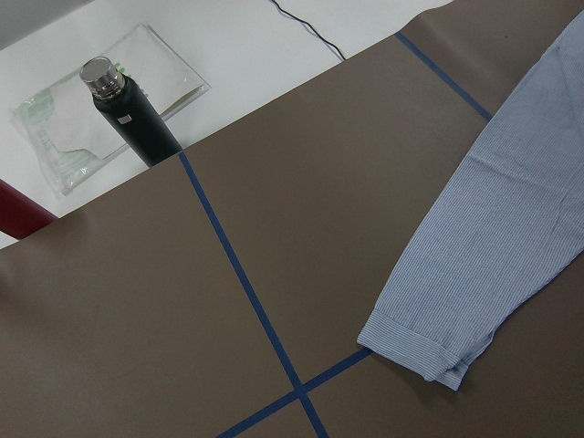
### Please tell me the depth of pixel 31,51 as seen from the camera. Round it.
The depth is 98 cm.

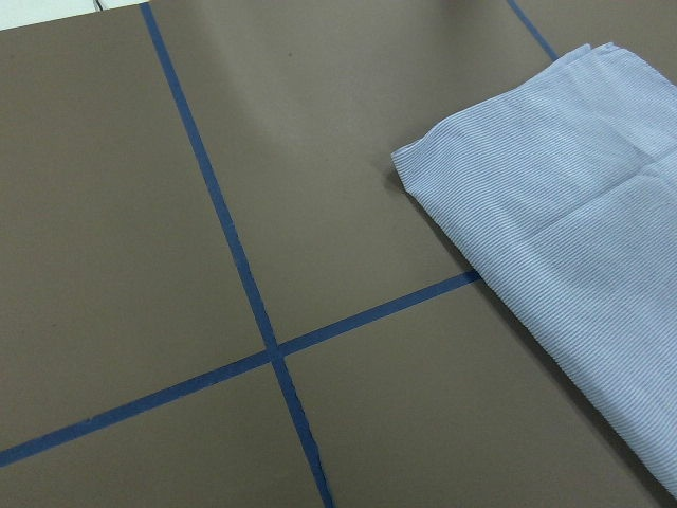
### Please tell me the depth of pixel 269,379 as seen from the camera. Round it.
The depth is 37 cm.

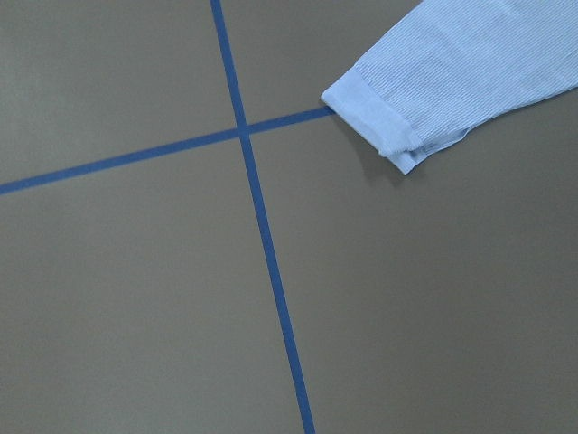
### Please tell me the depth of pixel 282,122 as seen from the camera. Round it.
The depth is 42 cm.

